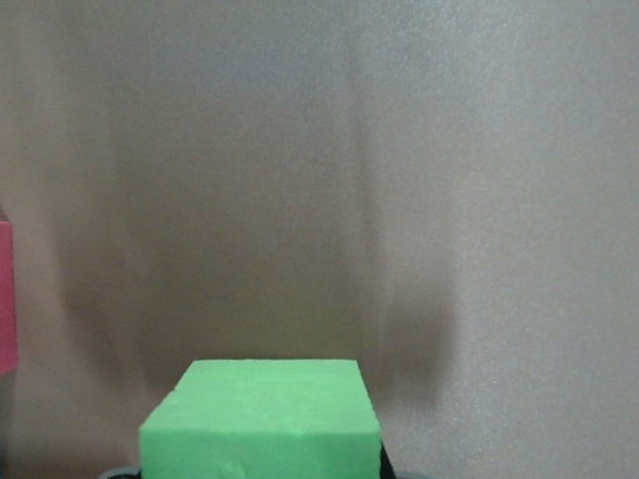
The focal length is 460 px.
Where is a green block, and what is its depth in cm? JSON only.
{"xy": [259, 451], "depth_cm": 10.6}
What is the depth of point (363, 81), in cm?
15.1
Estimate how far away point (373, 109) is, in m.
0.152
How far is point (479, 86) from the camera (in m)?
0.146
